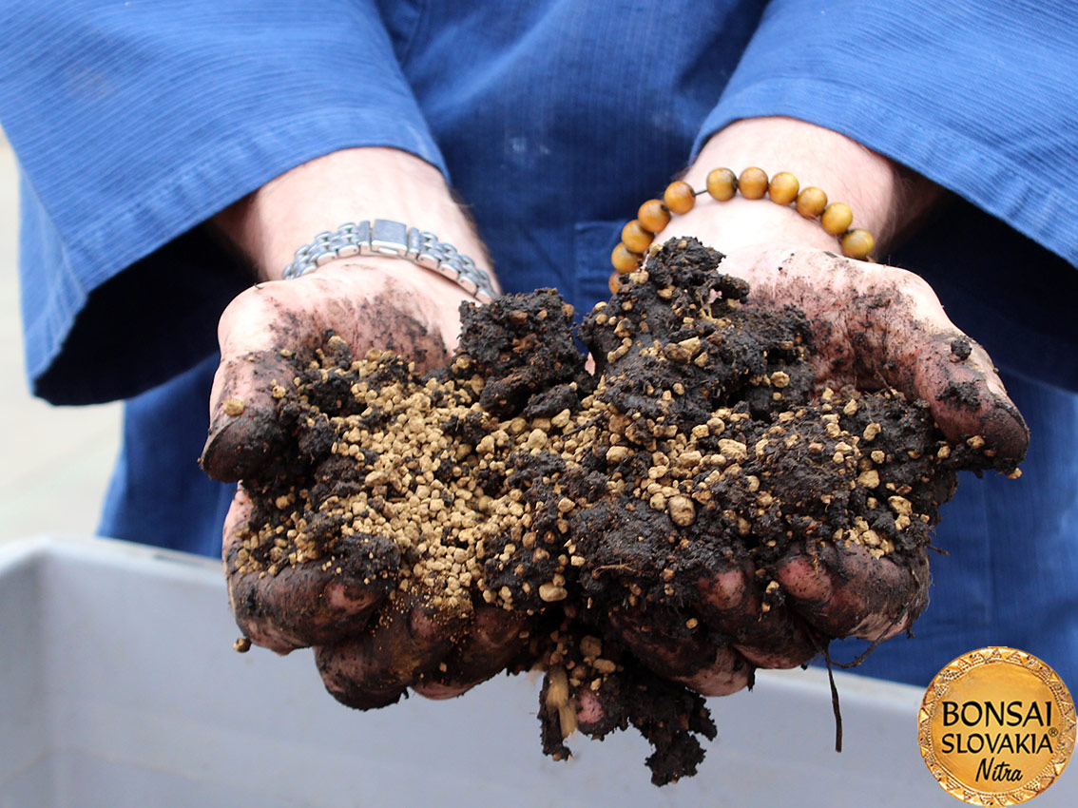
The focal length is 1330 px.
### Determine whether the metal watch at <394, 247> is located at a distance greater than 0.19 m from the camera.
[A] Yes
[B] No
A

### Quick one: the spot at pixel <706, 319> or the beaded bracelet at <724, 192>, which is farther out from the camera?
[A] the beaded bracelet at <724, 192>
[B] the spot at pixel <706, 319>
A

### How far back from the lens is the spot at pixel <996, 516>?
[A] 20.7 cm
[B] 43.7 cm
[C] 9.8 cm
B

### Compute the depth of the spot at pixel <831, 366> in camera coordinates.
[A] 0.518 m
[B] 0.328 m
B

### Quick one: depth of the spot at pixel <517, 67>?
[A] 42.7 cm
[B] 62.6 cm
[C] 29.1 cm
A

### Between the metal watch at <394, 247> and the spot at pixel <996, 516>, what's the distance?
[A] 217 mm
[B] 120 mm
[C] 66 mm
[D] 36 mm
A

